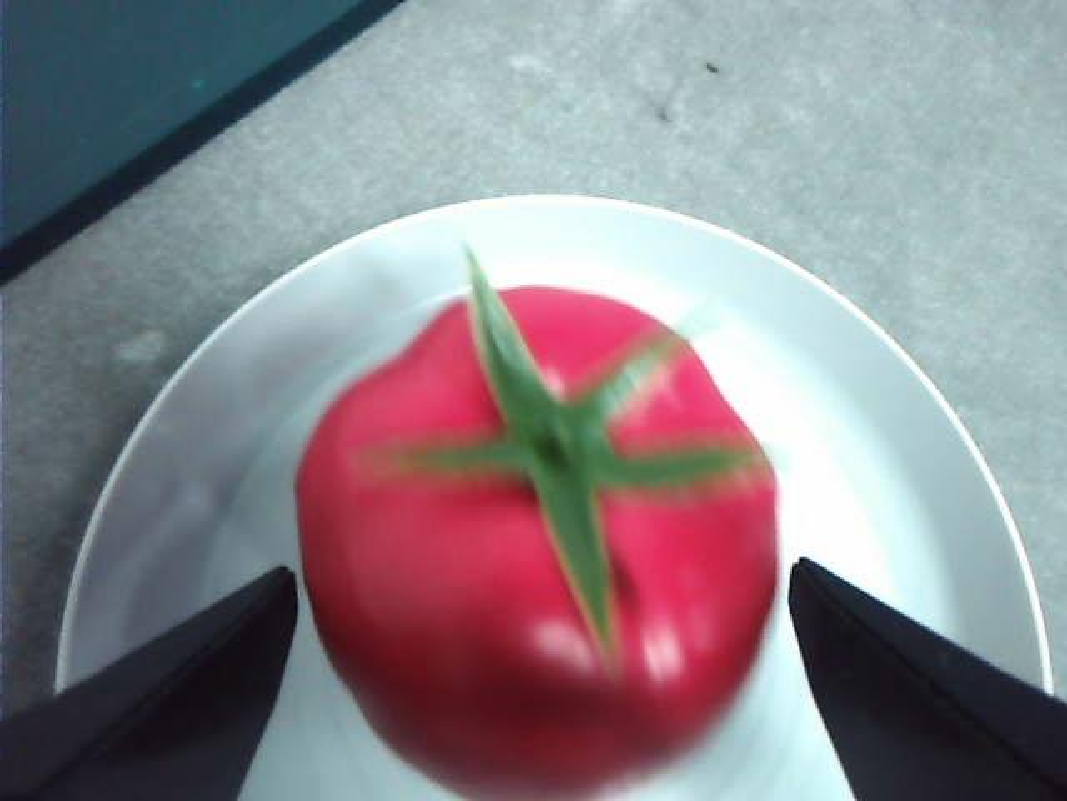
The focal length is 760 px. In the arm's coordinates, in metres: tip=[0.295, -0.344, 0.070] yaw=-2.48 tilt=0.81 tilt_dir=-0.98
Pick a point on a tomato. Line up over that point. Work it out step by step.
Tomato: at (542, 534)
Going straight down, the gripper lands at: (552, 583)
Gap right in the picture: about -0.003 m
Gap up in the picture: about 0.001 m
Picture right, in the arm's axes = (cos(yaw), sin(yaw)) = (cos(-2.48), sin(-2.48)) = (-0.789, -0.614)
Picture up, in the arm's axes = (-sin(yaw), cos(yaw)) = (0.614, -0.789)
Move = gap right * picture right + gap up * picture up = -0.003 * (-0.789, -0.614) + 0.001 * (0.614, -0.789) = (0.003, 0.001) m
Goal = tip + move = (0.295, -0.344) + (0.003, 0.001) = (0.298, -0.343) m
Distance to move = sqrt(0.003^2 + 0.001^2) = 0.003 m
Lined up already (within 0.02 m)? 0.003 < 0.02, so yes
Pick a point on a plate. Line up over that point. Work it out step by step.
Plate: at (867, 384)
Going straight down, the gripper lands at: (552, 583)
Gap right in the picture: about 0.077 m
Gap up in the picture: about 0.054 m
Picture right, in the arm's axes = (cos(yaw), sin(yaw)) = (cos(-2.48), sin(-2.48)) = (-0.789, -0.614)
Picture up, in the arm's axes = (-sin(yaw), cos(yaw)) = (0.614, -0.789)
Move = gap right * picture right + gap up * picture up = 0.077 * (-0.789, -0.614) + 0.054 * (0.614, -0.789) = (-0.028, -0.090) m
Goal = tip + move = (0.295, -0.344) + (-0.028, -0.090) = (0.267, -0.434) m
Distance to move = sqrt((-0.028)^2 + (-0.090)^2) = 0.094 m
Lined up already (within 0.02 m)? 0.094 >= 0.02, so no
